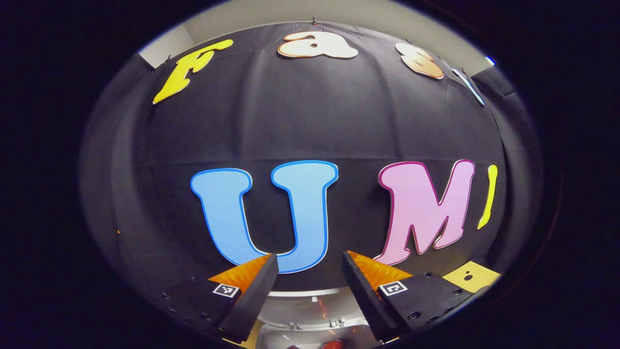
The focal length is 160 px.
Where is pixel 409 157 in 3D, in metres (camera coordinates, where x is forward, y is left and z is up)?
(0.293, -0.224, 0.056)

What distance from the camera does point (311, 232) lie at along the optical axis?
298 millimetres

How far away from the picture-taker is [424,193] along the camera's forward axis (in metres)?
0.295

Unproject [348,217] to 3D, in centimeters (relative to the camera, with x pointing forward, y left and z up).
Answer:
(30.0, -7.9, -8.8)

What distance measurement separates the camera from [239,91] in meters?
0.287

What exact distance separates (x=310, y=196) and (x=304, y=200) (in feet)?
0.046

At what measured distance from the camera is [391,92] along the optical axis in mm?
291

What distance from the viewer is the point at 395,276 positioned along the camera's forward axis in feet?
0.234

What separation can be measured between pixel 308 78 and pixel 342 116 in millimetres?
138

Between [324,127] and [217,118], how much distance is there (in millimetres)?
246

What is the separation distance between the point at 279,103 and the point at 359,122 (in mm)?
175

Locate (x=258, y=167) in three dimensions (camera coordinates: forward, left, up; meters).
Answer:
(0.291, 0.100, 0.026)

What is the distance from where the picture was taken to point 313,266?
31.0cm

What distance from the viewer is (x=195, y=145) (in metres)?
0.286

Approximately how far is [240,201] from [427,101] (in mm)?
568

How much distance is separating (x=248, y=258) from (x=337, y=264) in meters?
0.210

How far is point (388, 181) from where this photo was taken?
0.965 feet

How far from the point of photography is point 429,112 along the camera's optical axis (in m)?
0.292
